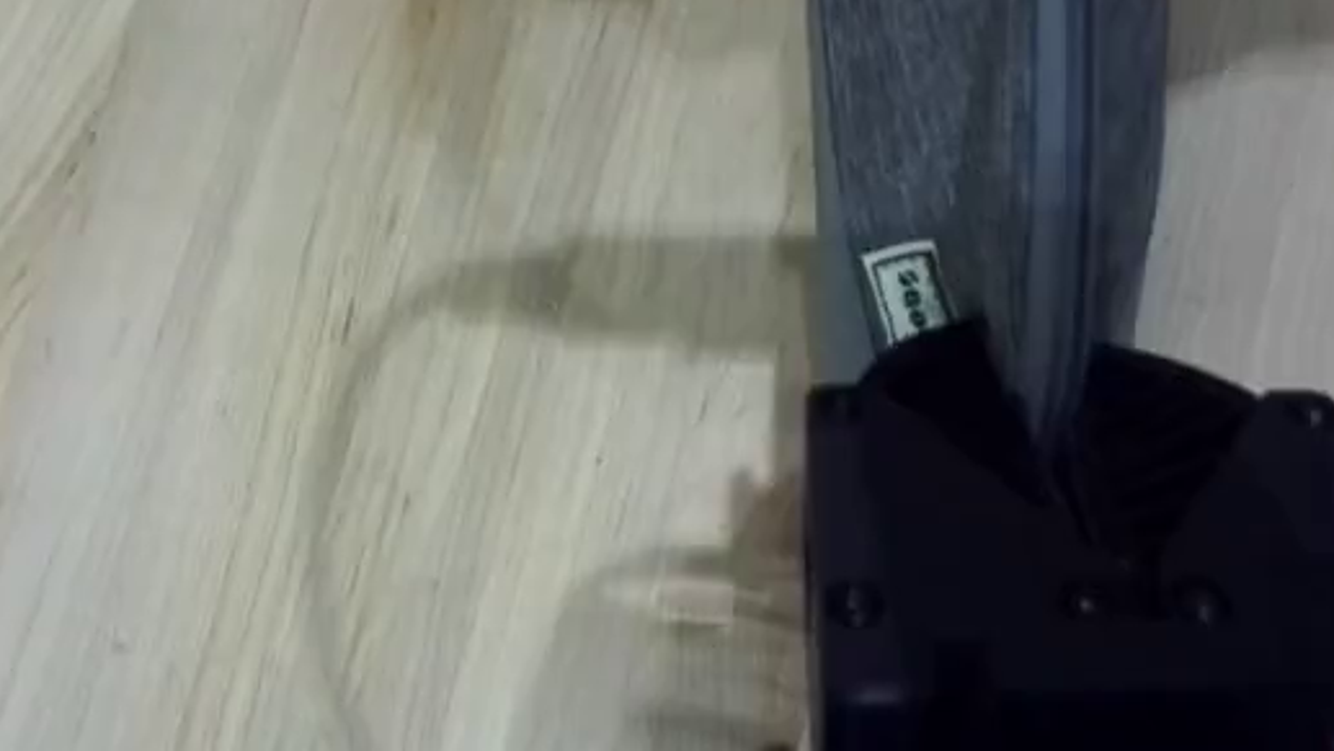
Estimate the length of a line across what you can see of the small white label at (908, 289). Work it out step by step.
Real size ~ 1.6 cm
Edges: (877, 299), (941, 280)
Size in the image = sqrt((941 - 877)**2 + (299 - 280)**2) = 67 px
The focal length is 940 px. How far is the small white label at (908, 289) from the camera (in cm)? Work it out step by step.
Distance from the camera = focal length * real size / size in the image = 940 * 1.6 / 67 = 22.4 cm
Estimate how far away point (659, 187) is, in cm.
26.0
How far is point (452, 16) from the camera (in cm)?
26.4
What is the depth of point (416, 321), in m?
0.257
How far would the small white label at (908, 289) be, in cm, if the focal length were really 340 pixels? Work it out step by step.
Distance from the camera = focal length * real size / size in the image = 340 * 1.6 / 67 = 8.1 cm
